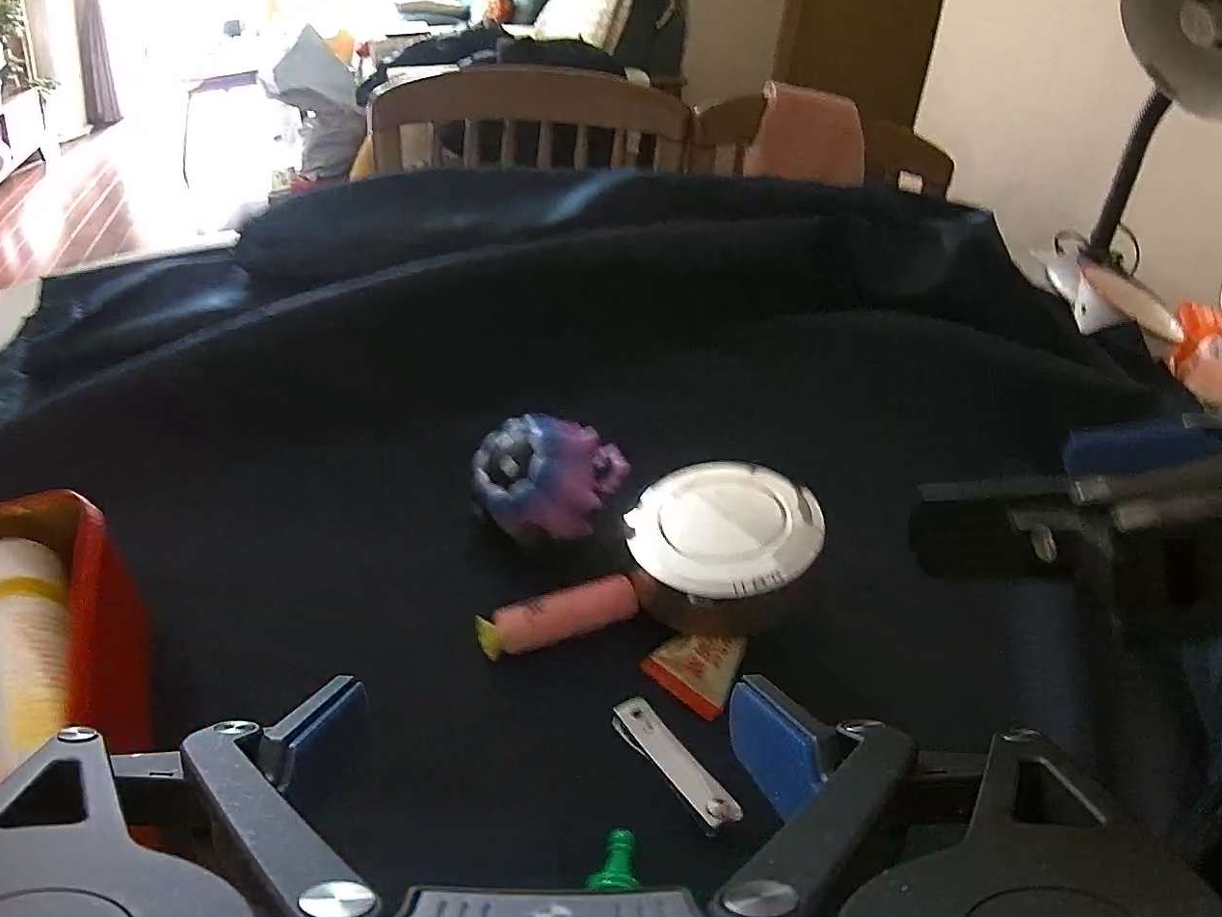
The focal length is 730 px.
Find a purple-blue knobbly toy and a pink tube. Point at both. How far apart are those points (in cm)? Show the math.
Purple-blue knobbly toy: at (544, 486), depth ≈ 27.0 cm
Pink tube: at (564, 616), depth ≈ 26.0 cm
Offset across the image ≈ 4.8 cm
Depth offset = 27.0 - 26.0 = 1.0 cm
Total distance = sqrt(offset across the image^2 + depth offset^2) = sqrt(4.8^2 + 1.0^2) = 4.9 cm
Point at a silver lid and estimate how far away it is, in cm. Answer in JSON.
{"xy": [728, 544], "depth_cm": 25.7}
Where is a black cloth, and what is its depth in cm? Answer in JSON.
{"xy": [655, 356], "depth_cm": 39.6}
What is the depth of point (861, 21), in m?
1.74
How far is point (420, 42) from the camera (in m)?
1.91
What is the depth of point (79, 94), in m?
3.15
